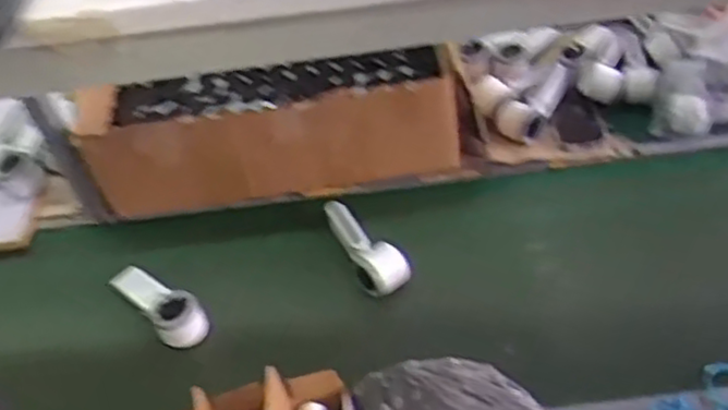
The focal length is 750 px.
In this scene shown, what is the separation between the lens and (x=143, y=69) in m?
0.535

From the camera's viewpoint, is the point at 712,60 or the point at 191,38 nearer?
the point at 191,38

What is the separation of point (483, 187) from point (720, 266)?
41.6 centimetres

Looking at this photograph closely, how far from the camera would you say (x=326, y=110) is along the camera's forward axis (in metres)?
1.142

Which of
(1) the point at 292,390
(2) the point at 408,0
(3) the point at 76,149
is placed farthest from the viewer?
(3) the point at 76,149

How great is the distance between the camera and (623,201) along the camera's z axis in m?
1.281

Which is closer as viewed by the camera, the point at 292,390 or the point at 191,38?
the point at 191,38

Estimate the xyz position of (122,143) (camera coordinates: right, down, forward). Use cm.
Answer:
(-36.8, -9.4, 115.5)

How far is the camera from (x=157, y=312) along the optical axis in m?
1.043

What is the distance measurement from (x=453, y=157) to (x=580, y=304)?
323 mm

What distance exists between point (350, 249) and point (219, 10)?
0.657 m

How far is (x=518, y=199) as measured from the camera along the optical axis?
4.146 ft

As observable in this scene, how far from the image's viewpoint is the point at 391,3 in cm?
49.7

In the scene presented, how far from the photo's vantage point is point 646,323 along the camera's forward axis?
1.231 metres

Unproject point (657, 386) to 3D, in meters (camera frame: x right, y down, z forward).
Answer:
(0.484, 0.299, 1.225)

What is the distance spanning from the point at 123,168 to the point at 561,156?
0.729 metres

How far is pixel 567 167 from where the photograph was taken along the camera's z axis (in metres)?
1.289

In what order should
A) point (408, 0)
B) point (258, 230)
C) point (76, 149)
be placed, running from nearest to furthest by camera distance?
1. point (408, 0)
2. point (76, 149)
3. point (258, 230)

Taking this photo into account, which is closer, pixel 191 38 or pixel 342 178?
pixel 191 38

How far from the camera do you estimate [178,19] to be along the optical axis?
0.511 m

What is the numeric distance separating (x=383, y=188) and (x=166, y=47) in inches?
30.47

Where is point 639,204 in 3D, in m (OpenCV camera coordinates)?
(0.475, -0.001, 1.274)

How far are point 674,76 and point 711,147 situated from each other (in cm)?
17.2
